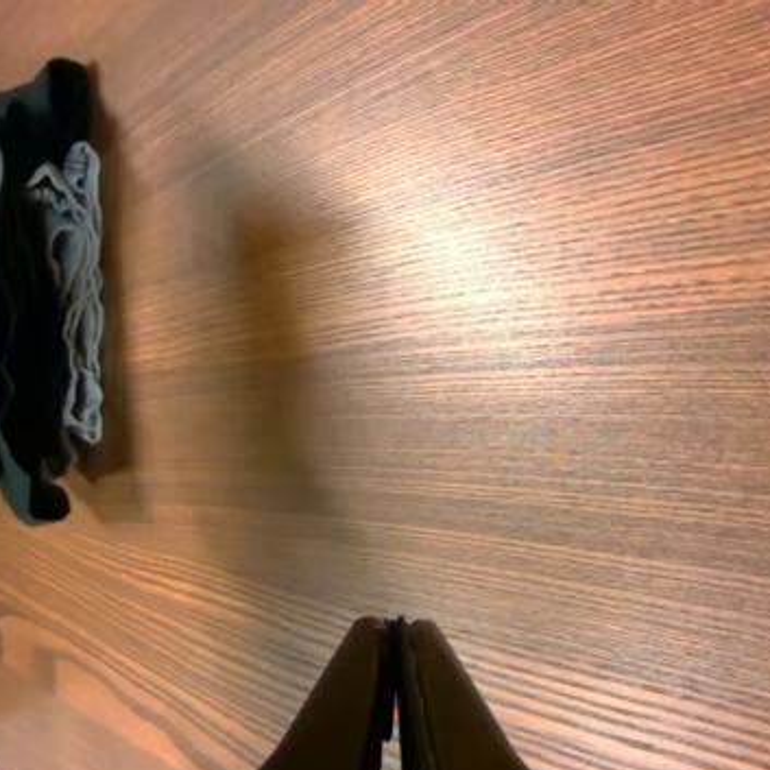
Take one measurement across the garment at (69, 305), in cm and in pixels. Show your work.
Physical span ~ 17.3 cm
Endpoints: (63, 163), (75, 435)
Span in the image = sqrt((75 - 63)**2 + (435 - 163)**2) = 272 px
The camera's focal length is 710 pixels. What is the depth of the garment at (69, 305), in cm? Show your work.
Depth = focal length * physical span / span in the image = 710 * 17.3 / 272 = 45.2 cm
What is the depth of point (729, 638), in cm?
21.8
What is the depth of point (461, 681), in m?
0.071
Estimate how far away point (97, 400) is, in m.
0.468
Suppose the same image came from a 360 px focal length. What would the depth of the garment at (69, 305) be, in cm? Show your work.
Depth = focal length * physical span / span in the image = 360 * 17.3 / 272 = 22.9 cm
